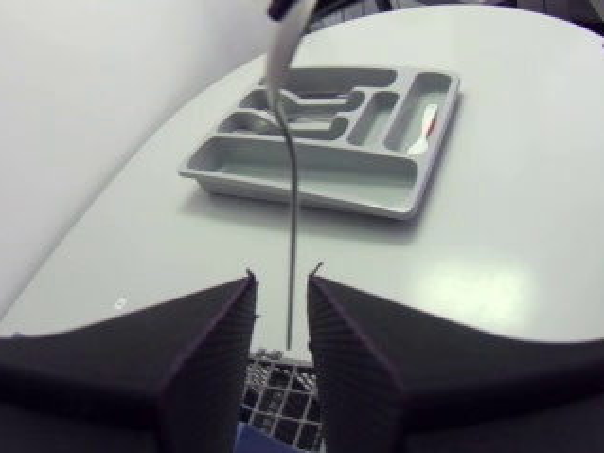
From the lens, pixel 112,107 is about 79.5 centimetres away.
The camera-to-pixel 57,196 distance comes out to 72.1 centimetres.
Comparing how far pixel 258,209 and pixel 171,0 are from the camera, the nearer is pixel 258,209.
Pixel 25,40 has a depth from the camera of 60.3 centimetres.
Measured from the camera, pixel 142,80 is 85.0 centimetres away.
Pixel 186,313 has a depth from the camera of 6.9 centimetres.
